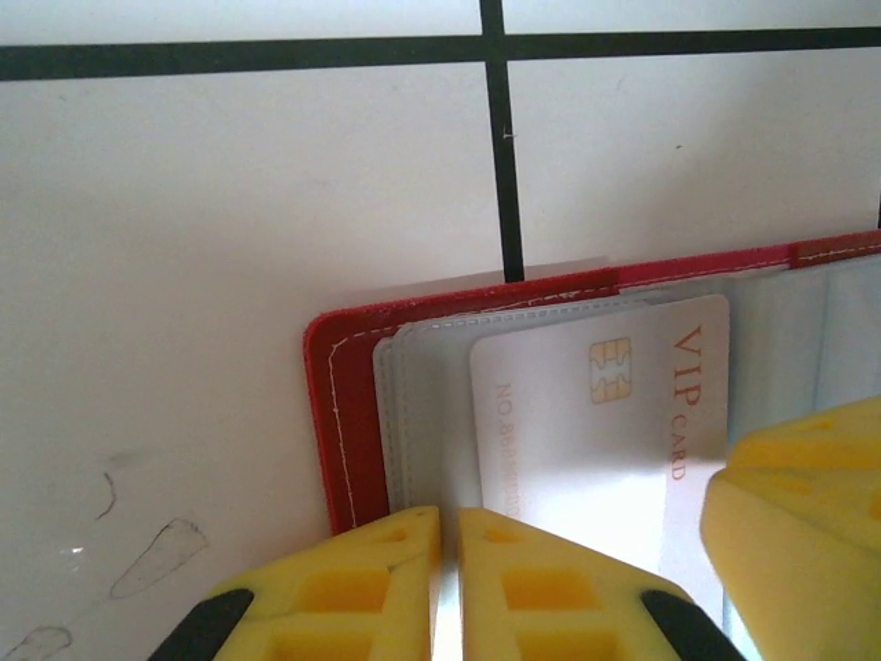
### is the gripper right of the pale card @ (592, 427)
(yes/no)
No

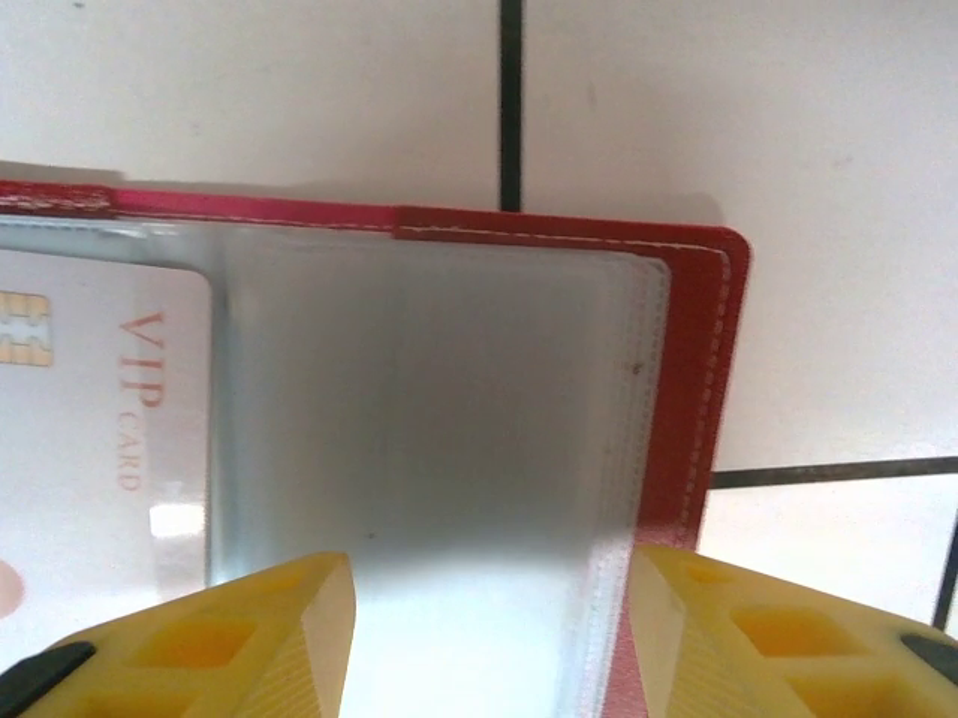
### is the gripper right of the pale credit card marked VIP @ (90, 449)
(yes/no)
Yes

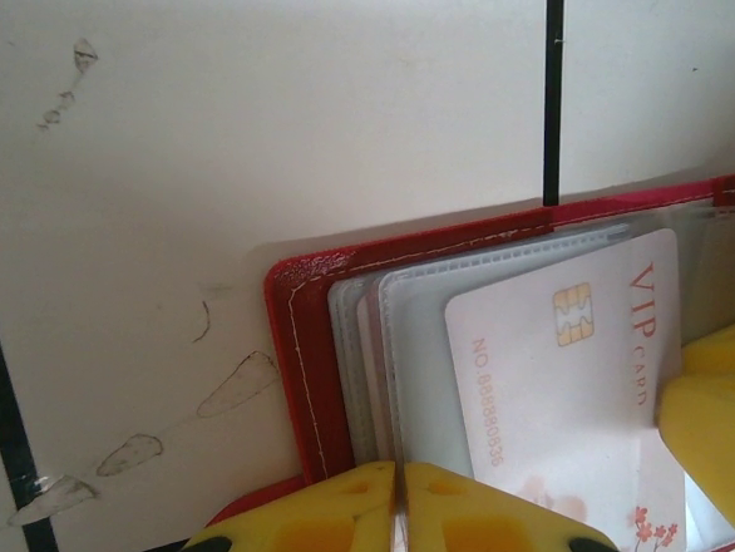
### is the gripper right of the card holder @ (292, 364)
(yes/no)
Yes

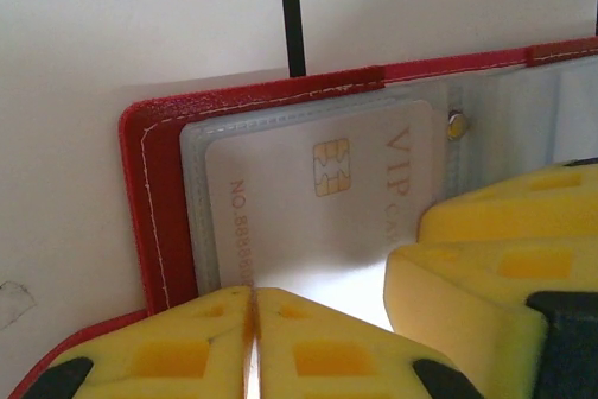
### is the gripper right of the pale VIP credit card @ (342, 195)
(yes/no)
No

